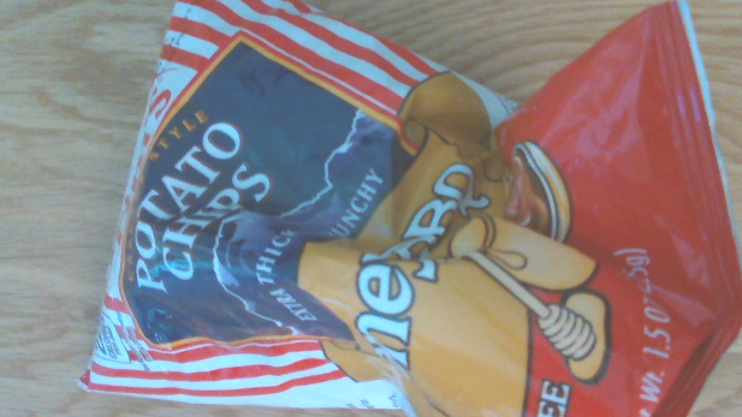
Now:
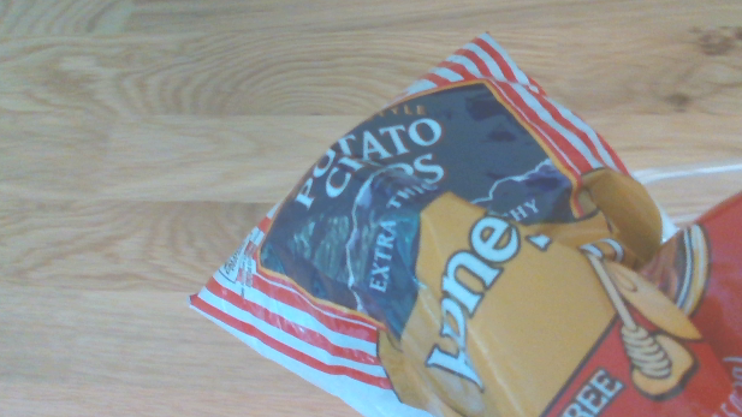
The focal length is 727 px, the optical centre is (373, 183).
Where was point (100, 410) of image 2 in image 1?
out of view
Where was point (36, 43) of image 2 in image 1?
[55, 2]
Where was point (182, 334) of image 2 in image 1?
out of view
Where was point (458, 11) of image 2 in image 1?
out of view
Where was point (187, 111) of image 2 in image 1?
hidden
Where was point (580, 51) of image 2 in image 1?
out of view
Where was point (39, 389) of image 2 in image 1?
out of view
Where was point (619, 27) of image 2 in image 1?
out of view
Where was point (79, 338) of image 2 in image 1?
out of view
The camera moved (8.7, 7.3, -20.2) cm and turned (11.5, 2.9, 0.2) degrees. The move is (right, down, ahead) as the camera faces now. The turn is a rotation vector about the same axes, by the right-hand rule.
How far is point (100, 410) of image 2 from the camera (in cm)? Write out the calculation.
Match in image 1: out of view, so can't triangulate
Estimated depth ≈ 38.6 cm
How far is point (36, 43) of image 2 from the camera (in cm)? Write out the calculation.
Match in image 1: (55, 2)
Lens distortion: small
Without the rotation = (55, 2) rotated by (-11.5, -2.9, -0.2) degrees = (20, 150)
Disparity in y = 150 − 43 = 107 px
Pixels from centre = 150 − 183 = -33 px
Depth = (focal length × move down − pixels from centre × move ahead) / disparity = (727 × 7.3 − (-33) × (-20.2)) / 107 = (5307.1 − 666.6) / 107 = 4640.5 / 107 = 43.4 cm
